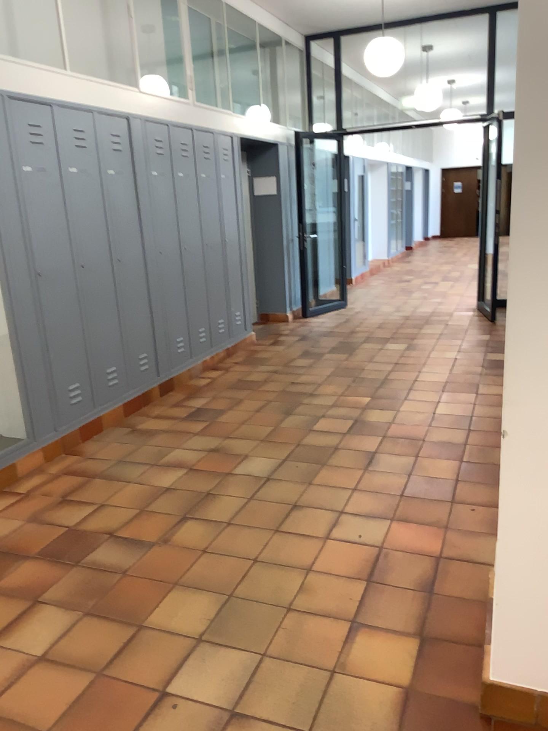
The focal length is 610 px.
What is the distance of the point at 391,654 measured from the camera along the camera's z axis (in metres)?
2.04

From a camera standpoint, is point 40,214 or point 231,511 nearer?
point 231,511

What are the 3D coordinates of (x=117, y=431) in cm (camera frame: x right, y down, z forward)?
(-108, 51, 420)

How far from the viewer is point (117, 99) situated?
435 cm

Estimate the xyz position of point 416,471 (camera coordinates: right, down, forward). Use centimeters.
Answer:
(80, 63, 337)

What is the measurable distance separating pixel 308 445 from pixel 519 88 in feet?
8.74

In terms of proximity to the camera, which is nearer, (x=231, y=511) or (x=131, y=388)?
(x=231, y=511)

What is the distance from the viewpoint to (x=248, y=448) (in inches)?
150

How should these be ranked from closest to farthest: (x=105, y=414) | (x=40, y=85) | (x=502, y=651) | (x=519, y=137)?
(x=519, y=137) → (x=502, y=651) → (x=40, y=85) → (x=105, y=414)

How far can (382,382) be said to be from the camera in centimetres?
489

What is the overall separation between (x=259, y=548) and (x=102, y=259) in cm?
248

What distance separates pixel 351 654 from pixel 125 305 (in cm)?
319

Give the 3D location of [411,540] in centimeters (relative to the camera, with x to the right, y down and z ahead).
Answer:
(62, 81, 270)

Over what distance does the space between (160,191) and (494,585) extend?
160 inches

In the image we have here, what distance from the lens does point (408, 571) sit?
2.48m

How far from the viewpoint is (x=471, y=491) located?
312cm

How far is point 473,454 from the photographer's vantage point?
3537mm

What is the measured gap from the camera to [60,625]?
7.46ft

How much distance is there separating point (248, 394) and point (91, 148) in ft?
6.99

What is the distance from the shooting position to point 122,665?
81.0 inches

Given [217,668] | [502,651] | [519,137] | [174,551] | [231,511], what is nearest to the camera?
[519,137]

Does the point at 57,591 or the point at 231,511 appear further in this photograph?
the point at 231,511

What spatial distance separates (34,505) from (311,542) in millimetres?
1518
